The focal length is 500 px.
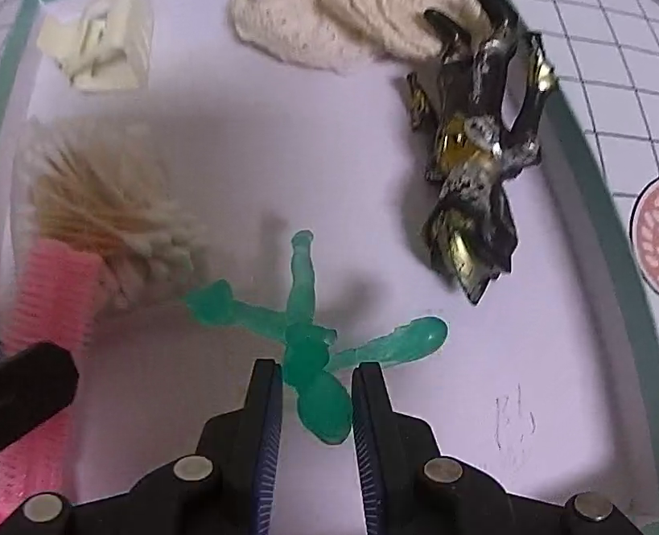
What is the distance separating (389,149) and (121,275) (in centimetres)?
10.6

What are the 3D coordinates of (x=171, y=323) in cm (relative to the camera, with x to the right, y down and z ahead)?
(-5.4, 2.0, 16.3)

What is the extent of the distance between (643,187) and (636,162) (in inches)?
0.46

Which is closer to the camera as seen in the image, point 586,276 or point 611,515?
point 611,515

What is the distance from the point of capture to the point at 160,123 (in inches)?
7.63

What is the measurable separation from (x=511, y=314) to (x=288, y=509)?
0.10 m

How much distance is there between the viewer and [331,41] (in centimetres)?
18.4

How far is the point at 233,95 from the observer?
196mm

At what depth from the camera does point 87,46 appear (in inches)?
7.27

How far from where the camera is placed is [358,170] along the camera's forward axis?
179mm

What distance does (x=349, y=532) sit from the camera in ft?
0.45

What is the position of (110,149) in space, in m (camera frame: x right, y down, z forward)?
(-0.074, -0.040, 0.153)

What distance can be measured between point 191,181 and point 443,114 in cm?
9.6

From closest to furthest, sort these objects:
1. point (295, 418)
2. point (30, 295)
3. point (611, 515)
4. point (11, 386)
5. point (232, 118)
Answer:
point (611, 515) → point (11, 386) → point (30, 295) → point (295, 418) → point (232, 118)

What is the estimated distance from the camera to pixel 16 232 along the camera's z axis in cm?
15.2

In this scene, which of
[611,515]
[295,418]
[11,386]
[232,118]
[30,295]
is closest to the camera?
[611,515]

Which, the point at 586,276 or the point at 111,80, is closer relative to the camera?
the point at 586,276

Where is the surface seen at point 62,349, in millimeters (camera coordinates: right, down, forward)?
(-71, 23, 118)

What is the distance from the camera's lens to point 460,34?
0.17 m

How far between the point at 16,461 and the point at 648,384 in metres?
0.19

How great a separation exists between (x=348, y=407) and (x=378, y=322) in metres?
0.04

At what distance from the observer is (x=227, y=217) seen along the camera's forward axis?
176 millimetres

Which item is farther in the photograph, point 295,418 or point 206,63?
point 206,63
